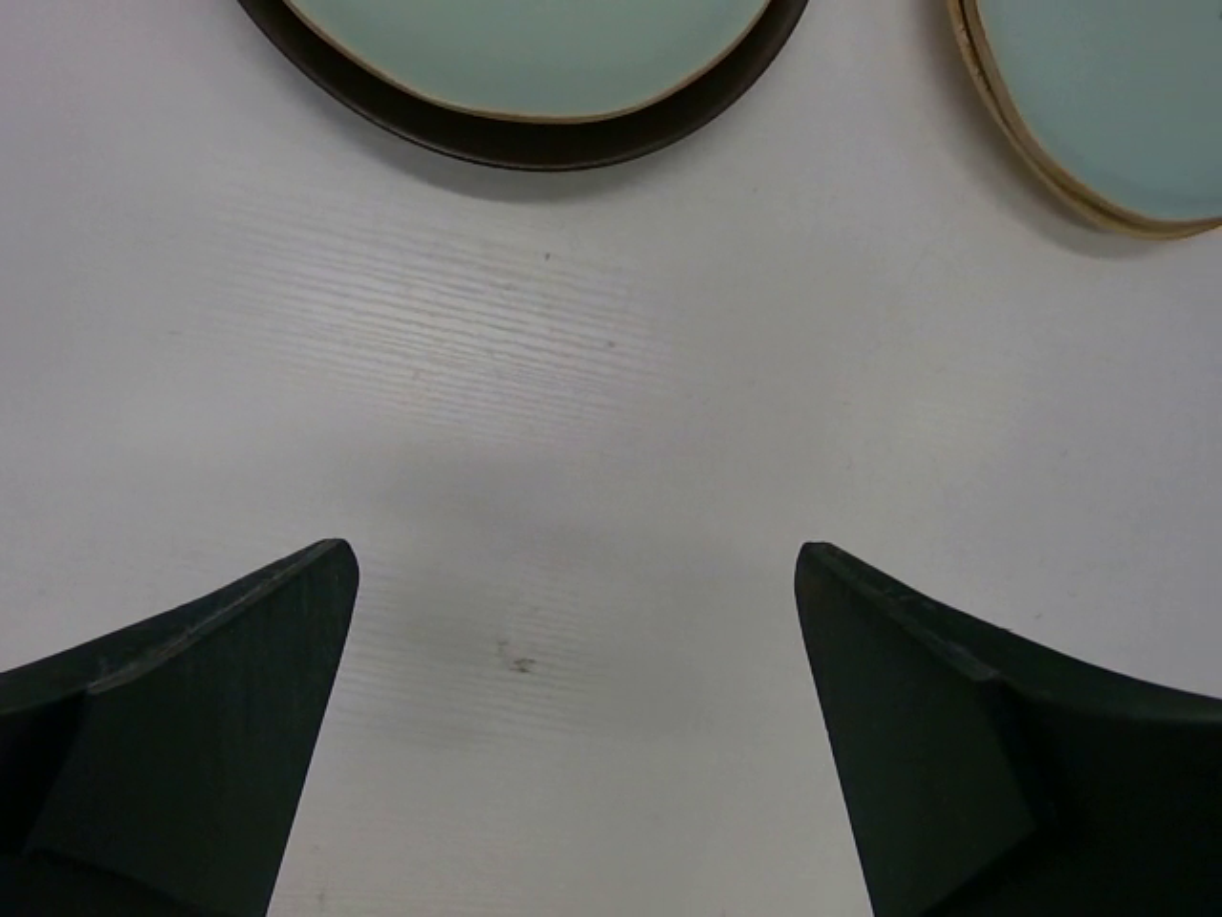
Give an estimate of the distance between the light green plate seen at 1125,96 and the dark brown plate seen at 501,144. Around 26.3 cm, point to point.
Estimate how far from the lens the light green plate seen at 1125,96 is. 30.8 cm, roughly.
